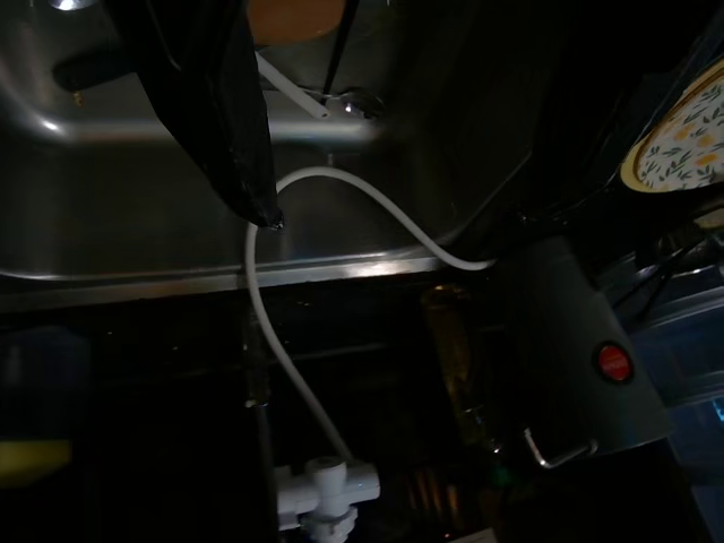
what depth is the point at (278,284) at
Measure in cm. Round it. 54 cm
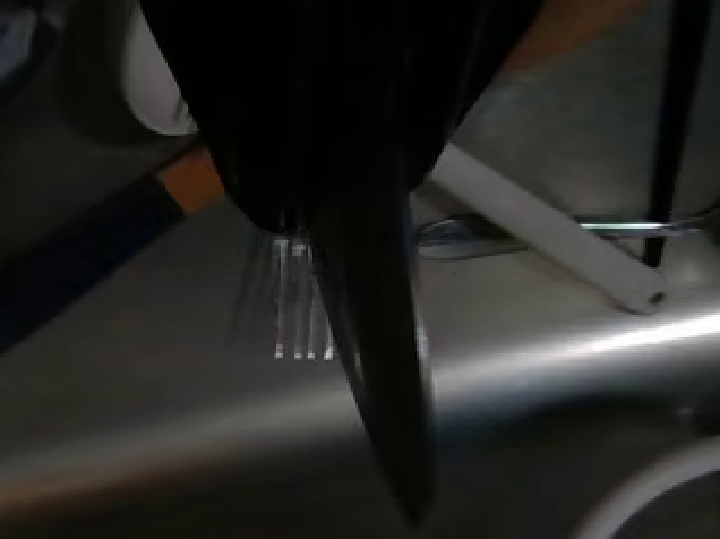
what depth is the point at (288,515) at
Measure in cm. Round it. 34 cm
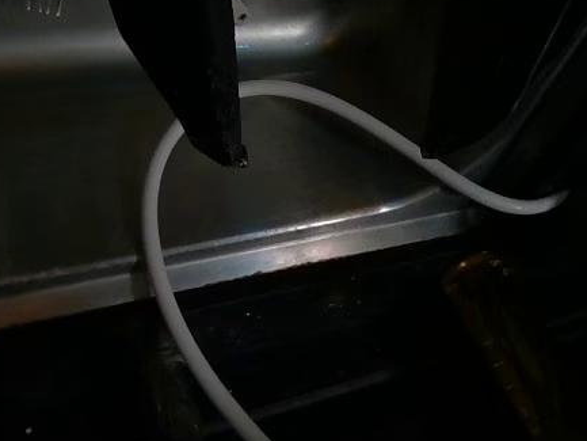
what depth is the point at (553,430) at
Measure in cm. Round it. 39 cm
